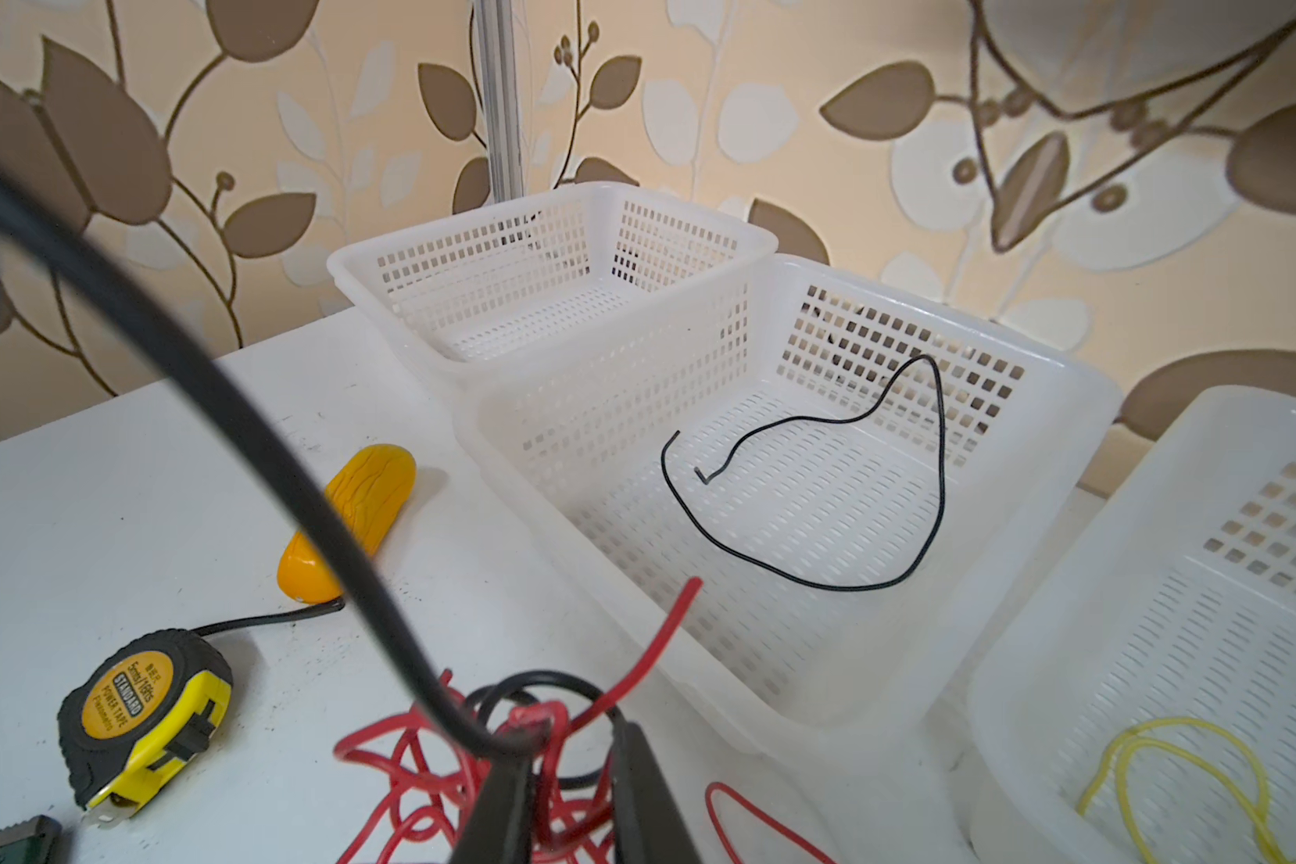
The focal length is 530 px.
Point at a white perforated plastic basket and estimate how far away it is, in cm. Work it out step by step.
Position in the image: (815, 672)
Endpoints: (577, 339), (993, 608)
Span in the image = sqrt((993 - 577)**2 + (608 - 339)**2) = 495 px
Real span ~ 25.8 cm
Distance = focal length * real span / span in the image = 530 * 25.8 / 495 = 27.6 cm
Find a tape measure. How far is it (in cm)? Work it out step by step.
Position in the image: (138, 721)
Endpoints: (97, 671), (182, 766)
Span in the image = sqrt((182 - 97)**2 + (766 - 671)**2) = 127 px
Real span ~ 6.6 cm
Distance = focal length * real span / span in the image = 530 * 6.6 / 127 = 27.5 cm
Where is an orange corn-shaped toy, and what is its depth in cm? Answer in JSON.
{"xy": [367, 493], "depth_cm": 36.0}
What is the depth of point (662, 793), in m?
0.08
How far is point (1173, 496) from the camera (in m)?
0.29
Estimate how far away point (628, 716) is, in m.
0.29
